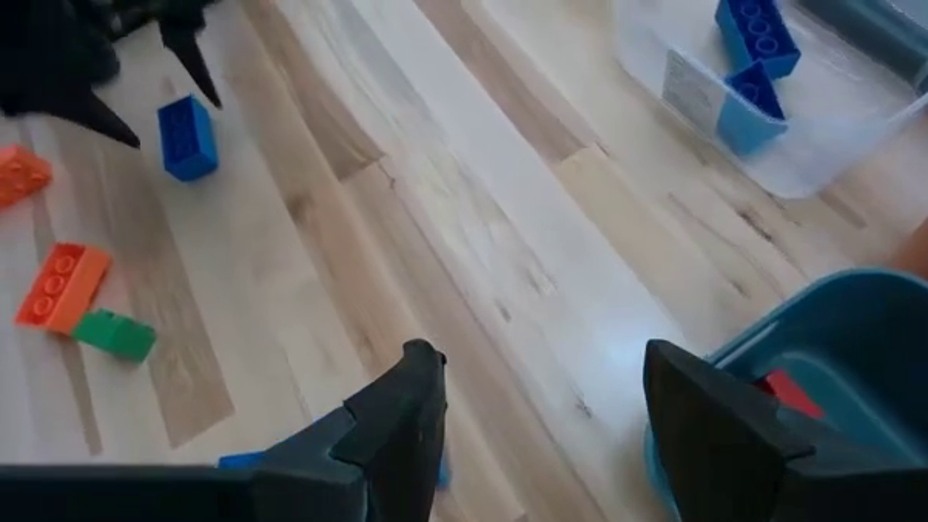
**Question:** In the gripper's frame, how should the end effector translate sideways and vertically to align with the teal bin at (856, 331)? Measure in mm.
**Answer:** Right: 168 mm and down: 54 mm.

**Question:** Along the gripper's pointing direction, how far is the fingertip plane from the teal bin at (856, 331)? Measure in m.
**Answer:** About 0.13 m.

